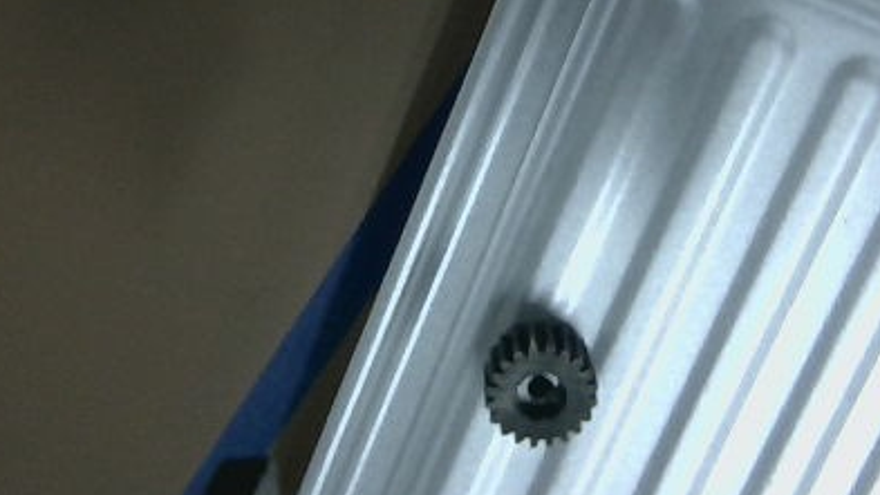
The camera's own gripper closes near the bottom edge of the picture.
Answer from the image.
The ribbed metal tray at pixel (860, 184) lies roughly 0.08 m from the fingertips.
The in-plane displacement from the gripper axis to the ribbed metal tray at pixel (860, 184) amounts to 0.06 m to the right and 0.04 m up.
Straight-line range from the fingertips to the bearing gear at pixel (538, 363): 0.03 m.
